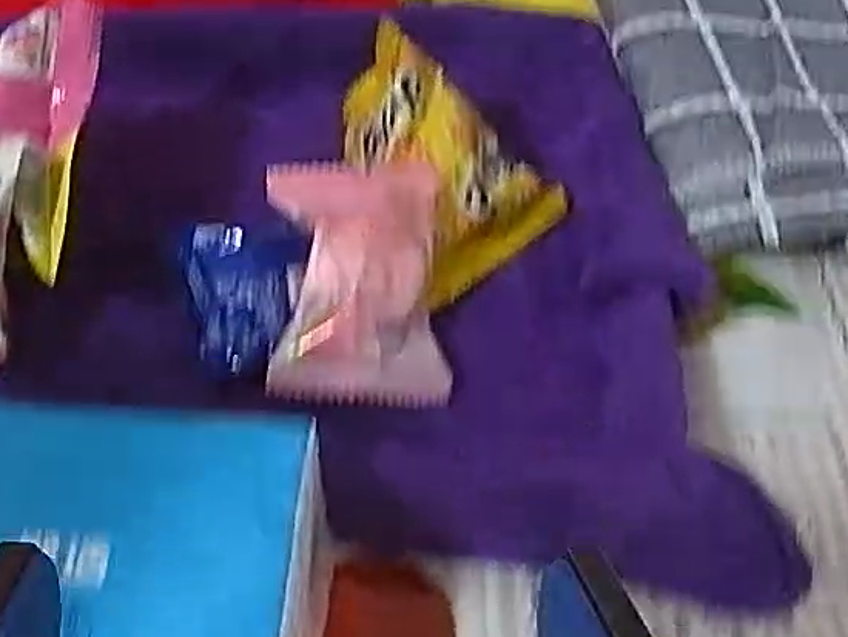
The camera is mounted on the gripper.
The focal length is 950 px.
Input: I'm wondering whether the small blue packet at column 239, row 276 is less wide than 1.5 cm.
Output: no
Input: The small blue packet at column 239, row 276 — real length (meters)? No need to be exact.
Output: around 0.05 m
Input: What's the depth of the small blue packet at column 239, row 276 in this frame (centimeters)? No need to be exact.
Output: About 29 cm.
